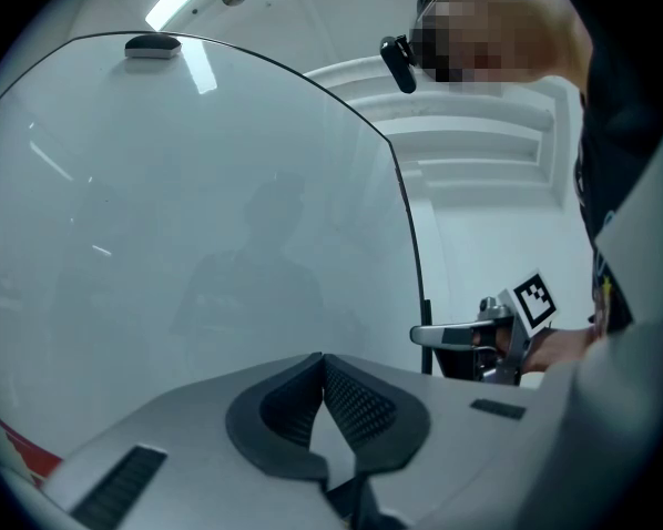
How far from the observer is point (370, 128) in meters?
0.470

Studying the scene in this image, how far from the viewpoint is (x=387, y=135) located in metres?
0.777

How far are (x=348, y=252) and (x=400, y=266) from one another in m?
0.155

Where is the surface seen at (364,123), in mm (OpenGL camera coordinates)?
(111, 458, -447)

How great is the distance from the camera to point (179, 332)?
10.1 centimetres

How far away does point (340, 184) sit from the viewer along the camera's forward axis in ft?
0.909

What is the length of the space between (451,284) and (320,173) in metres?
0.695

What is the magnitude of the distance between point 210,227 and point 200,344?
108 millimetres

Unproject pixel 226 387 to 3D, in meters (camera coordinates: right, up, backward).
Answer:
(-0.047, -0.055, -0.057)

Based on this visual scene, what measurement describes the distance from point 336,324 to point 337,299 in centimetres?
3.2

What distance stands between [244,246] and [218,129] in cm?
17.0

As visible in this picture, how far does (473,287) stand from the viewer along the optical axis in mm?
605

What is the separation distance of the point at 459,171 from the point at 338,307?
1064mm

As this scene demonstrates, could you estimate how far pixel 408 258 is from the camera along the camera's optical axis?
37.5cm

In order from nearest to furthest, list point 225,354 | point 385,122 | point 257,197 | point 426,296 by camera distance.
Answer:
1. point 225,354
2. point 257,197
3. point 426,296
4. point 385,122

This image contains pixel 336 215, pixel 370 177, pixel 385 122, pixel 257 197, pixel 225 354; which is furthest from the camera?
pixel 385 122

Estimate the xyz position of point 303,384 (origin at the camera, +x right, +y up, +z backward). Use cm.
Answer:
(-1.5, -6.6, -7.9)

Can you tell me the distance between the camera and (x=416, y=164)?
0.785 metres

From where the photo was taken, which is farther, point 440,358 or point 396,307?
point 396,307

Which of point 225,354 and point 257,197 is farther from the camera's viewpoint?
point 257,197

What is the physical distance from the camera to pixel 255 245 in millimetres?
163

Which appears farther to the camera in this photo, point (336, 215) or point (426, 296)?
point (426, 296)

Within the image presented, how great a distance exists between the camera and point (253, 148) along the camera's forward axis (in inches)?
7.23
